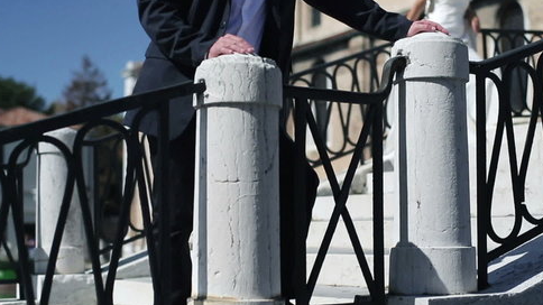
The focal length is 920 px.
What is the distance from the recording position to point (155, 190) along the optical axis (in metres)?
3.90

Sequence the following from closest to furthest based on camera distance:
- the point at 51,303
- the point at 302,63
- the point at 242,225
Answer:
the point at 242,225 → the point at 51,303 → the point at 302,63

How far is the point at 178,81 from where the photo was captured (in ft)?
13.3

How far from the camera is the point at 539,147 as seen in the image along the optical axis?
7.01m

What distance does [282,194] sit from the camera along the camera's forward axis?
404cm

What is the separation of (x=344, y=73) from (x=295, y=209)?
23.3 meters

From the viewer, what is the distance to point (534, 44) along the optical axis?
15.5 feet

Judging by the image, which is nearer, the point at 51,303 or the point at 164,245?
the point at 164,245

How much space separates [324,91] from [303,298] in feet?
2.97

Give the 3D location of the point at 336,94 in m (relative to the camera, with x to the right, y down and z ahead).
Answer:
(0.29, -0.26, 4.08)

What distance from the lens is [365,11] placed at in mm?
4551

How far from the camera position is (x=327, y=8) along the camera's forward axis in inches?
180

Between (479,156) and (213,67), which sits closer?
(213,67)

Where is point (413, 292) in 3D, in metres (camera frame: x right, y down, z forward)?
(0.64, 0.63, 4.16)

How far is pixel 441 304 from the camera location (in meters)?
4.05

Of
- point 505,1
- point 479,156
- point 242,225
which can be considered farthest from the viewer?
point 505,1

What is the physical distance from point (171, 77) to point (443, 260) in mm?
1471

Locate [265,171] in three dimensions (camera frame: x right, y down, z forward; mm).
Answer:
(-25, 74, 3669)

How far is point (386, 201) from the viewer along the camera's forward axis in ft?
23.7

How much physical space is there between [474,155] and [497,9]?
541 inches

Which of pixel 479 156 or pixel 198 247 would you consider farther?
pixel 479 156

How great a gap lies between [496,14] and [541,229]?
1709 centimetres

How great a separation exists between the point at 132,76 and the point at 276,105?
3799 cm
